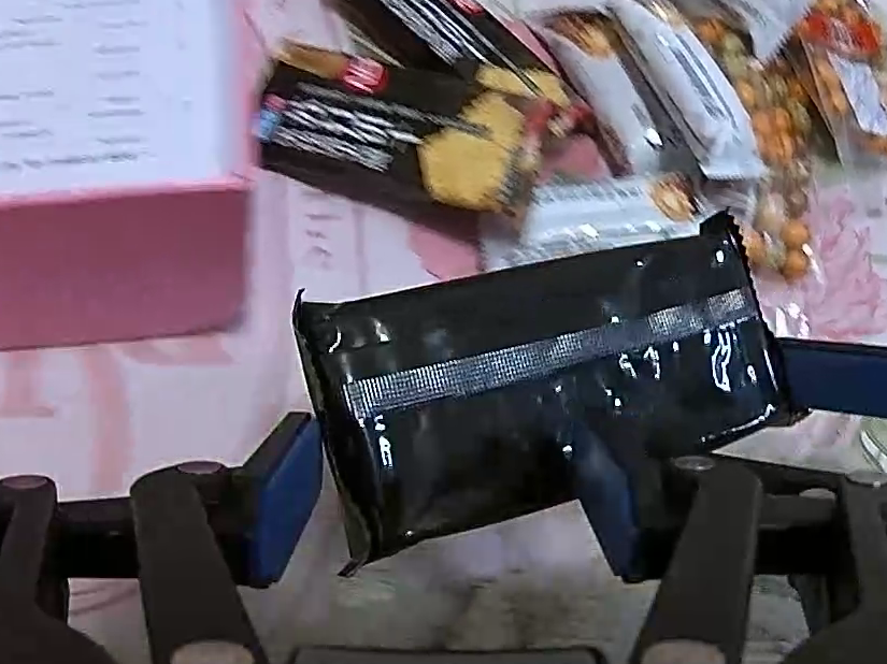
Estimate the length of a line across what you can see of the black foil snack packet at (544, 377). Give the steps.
Actual size ≈ 5.1 cm
Edge pixels: (518, 268), (574, 497)
Apparent size = sqrt((574 - 518)^2 + (497 - 268)^2) = 236 px
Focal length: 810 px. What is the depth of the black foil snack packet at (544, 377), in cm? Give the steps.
Depth = focal length * actual size / apparent size = 810 * 5.1 / 236 = 17.5 cm
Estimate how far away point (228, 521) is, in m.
0.10
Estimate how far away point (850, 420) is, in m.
0.33
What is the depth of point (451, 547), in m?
0.27
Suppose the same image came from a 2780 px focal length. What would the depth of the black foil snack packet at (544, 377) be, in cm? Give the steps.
Depth = focal length * actual size / apparent size = 2780 * 5.1 / 236 = 60.1 cm
